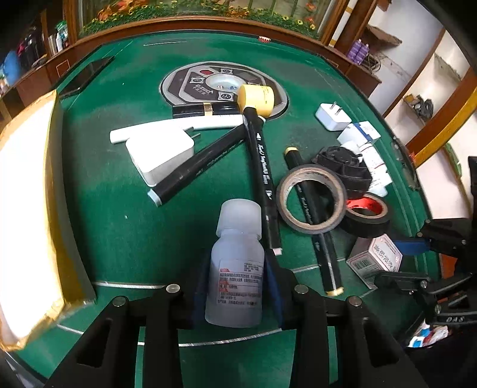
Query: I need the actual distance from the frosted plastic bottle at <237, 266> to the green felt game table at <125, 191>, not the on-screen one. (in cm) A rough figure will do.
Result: 11 cm.
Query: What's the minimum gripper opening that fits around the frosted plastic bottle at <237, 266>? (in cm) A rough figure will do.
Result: 3 cm.
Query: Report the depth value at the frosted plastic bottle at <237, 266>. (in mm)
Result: 95 mm.
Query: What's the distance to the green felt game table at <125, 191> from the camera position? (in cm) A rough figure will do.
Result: 14 cm.
